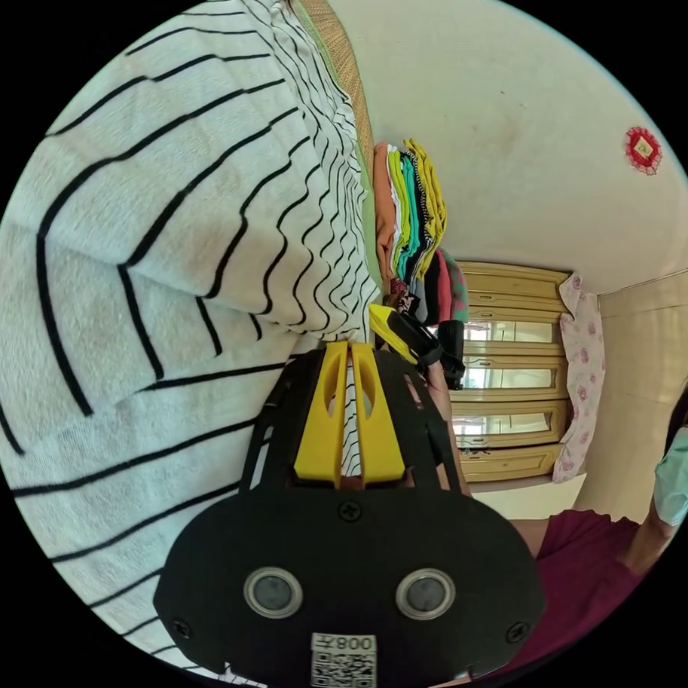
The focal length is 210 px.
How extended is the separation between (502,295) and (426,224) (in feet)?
4.579

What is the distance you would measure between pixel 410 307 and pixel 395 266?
0.621 feet

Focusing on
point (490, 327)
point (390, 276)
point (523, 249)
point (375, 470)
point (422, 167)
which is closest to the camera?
point (375, 470)

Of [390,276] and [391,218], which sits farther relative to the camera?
[390,276]

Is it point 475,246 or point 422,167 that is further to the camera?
point 475,246

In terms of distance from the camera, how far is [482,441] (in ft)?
4.579

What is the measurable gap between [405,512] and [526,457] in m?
2.198

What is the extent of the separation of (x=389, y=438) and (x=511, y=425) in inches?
79.26

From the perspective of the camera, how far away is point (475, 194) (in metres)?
0.761

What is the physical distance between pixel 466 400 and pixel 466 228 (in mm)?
1271

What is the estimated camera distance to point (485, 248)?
1271 mm

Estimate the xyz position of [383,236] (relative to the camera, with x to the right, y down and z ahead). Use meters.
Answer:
(0.110, -0.301, 0.547)

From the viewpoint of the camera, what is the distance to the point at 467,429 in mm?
1475

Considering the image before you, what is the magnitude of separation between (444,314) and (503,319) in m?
0.742

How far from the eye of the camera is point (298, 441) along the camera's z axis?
6.9 cm

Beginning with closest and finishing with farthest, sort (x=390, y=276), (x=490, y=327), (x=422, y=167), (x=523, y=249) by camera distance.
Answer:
(x=422, y=167) < (x=390, y=276) < (x=523, y=249) < (x=490, y=327)

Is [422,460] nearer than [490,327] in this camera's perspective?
Yes

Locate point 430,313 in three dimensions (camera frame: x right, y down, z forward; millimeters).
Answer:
(501, -179, 1159)

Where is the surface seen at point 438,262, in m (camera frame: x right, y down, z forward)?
(0.532, -0.468, 1.086)

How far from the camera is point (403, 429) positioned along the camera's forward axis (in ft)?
0.238

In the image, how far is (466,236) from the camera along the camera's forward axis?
116.8 cm

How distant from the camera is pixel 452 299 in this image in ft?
3.663

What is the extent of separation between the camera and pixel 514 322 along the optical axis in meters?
1.388
